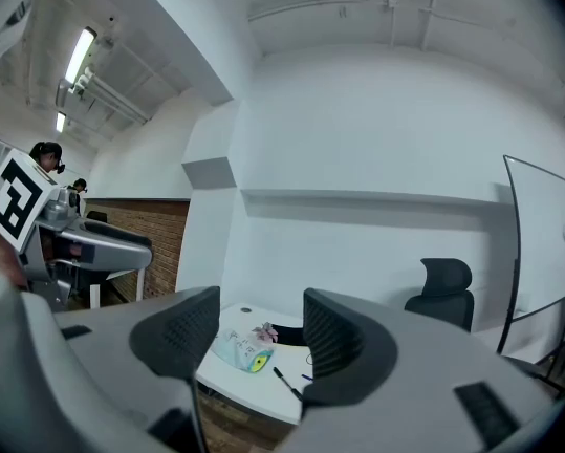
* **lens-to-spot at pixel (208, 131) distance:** 0.90 metres
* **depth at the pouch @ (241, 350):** 0.43 metres
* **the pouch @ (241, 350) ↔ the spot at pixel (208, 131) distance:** 1.22 metres
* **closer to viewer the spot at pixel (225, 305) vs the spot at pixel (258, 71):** The spot at pixel (225, 305)
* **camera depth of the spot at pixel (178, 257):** 1.26 metres
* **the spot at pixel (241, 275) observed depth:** 1.04 metres
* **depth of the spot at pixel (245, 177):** 0.97 metres
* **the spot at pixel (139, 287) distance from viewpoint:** 1.27 metres
